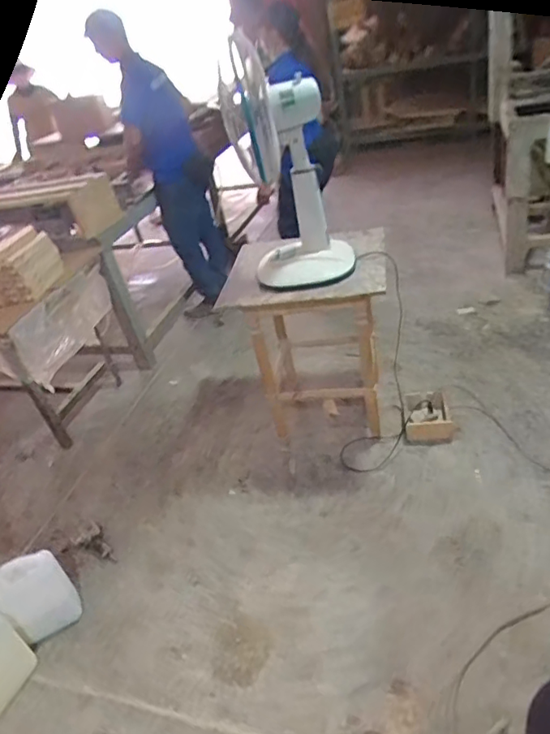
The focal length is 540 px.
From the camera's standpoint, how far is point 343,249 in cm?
175.9

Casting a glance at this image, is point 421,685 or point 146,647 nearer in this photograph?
point 421,685

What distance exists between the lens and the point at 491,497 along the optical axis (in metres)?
1.680

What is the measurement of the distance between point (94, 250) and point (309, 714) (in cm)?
179.1

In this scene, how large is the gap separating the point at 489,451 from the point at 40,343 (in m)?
1.579

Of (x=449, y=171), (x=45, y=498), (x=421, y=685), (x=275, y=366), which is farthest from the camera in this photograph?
(x=449, y=171)

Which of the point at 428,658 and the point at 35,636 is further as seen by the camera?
the point at 35,636

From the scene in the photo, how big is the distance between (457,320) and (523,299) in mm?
307

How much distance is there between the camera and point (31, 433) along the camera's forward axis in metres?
2.454

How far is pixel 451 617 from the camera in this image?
4.703 feet

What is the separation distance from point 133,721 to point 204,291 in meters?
1.872

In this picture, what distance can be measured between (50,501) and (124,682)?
0.785 metres

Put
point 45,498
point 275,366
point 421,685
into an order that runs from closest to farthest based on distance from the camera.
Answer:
1. point 421,685
2. point 45,498
3. point 275,366

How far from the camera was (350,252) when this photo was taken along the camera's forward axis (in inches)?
68.71

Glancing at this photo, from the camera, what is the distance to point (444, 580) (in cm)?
153.0

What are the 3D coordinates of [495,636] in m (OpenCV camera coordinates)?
(0.549, 0.673, 1.355)

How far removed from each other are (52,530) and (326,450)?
3.354 feet

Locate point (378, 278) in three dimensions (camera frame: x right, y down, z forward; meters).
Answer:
(0.319, -0.274, 1.677)

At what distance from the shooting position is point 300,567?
5.373 ft

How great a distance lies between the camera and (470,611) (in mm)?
1438

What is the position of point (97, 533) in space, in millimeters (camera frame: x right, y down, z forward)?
(-585, 550, 1793)

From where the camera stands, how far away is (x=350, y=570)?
5.170 feet

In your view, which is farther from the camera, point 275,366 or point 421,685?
point 275,366
